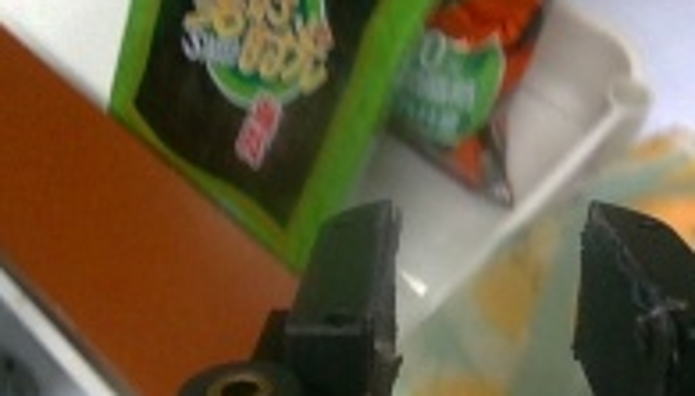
Operator: Need to know the nearer one: pixel (x=251, y=390) or pixel (x=112, y=240).
Robot: pixel (x=251, y=390)
Operator: Between pixel (x=518, y=376) and pixel (x=664, y=372), which is nearer the lens?
Robot: pixel (x=664, y=372)
Operator: distance camera pixel (x=511, y=151)
[centimeters]
Robot: 28.9
Operator: distance camera pixel (x=172, y=308)
[centimeters]
Robot: 19.5
Operator: How far from the camera would you say pixel (x=668, y=319) is? [centimeters]
Robot: 7.3
Operator: How far do you reckon pixel (x=172, y=308) is from pixel (x=112, y=240)? [centimeters]
Robot: 2.7
